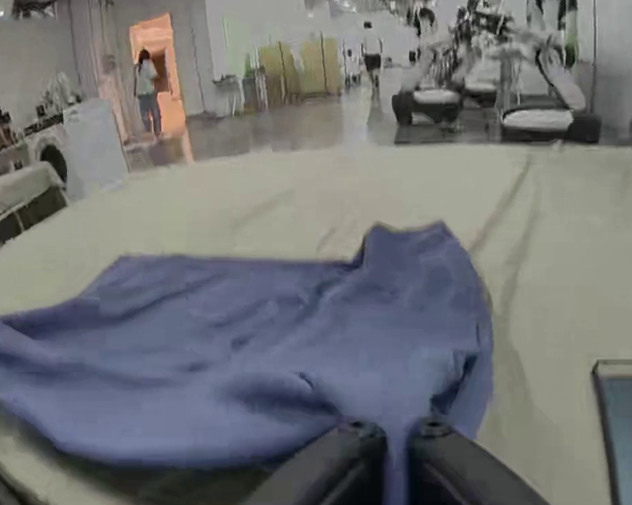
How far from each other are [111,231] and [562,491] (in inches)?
38.11

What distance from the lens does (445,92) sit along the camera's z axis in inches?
140.38

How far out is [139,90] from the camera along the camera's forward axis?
7014mm

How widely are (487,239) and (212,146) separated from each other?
196.85 inches

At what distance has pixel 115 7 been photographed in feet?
21.342

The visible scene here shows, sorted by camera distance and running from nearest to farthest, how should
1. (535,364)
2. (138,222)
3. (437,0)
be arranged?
(535,364) < (138,222) < (437,0)

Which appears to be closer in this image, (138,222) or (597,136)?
(138,222)

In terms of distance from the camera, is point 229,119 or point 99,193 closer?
point 99,193

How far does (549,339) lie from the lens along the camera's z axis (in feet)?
1.068

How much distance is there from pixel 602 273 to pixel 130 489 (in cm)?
56.9

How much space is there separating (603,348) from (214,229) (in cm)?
66.4

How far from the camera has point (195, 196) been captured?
985mm

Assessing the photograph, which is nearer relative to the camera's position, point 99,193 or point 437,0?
point 99,193

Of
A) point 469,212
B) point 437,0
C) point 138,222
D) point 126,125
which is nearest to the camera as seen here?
point 469,212

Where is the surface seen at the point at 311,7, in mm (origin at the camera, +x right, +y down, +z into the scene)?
(-311, -4798, 6633)

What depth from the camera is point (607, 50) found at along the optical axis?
2.648 m

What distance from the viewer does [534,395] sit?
0.275 m

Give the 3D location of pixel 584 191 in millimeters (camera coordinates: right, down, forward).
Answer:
(531, -124, 629)

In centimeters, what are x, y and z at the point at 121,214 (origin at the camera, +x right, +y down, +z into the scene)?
(-54.2, -9.9, 98.8)

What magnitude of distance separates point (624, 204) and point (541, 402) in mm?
523

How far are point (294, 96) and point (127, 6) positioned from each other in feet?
13.895

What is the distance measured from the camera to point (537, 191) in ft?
2.176

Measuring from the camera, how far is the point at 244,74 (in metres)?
7.273
